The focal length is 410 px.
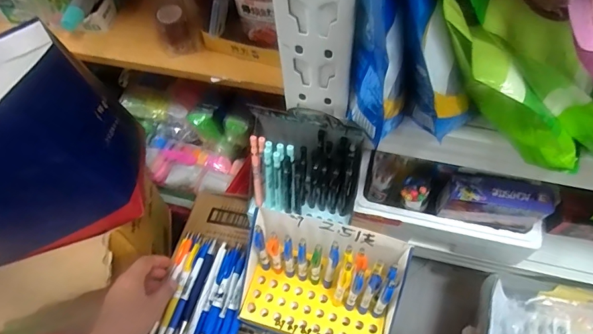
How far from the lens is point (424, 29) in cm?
32.9

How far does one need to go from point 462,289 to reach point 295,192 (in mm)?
541

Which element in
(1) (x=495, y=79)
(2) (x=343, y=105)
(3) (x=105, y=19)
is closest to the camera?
(1) (x=495, y=79)

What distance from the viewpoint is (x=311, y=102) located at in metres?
0.477

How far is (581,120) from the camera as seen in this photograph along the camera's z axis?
39.4 cm

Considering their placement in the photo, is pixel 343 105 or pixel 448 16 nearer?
pixel 448 16

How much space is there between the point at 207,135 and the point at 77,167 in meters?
0.312

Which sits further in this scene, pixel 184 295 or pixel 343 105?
pixel 184 295

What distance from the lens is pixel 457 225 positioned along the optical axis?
0.690 m

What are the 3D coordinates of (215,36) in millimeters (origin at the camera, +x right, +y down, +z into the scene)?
(-113, -182, 580)

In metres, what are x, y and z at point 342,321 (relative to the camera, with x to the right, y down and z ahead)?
(0.055, 0.186, 0.500)

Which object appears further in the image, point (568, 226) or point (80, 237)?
point (568, 226)

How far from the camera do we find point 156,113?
2.673ft

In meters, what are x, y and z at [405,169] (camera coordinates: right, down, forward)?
(0.180, 0.004, 0.678)

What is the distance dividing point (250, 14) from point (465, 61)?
32.4 centimetres

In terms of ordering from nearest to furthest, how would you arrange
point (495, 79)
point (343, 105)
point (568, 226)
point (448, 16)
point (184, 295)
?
point (448, 16), point (495, 79), point (343, 105), point (184, 295), point (568, 226)

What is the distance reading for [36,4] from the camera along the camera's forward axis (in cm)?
57.7

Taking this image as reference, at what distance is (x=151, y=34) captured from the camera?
670 mm

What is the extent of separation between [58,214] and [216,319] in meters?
0.229

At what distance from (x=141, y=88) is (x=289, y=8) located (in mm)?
579

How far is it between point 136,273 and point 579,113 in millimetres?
507

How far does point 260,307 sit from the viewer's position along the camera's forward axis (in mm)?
507

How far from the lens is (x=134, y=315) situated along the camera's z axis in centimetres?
46.1
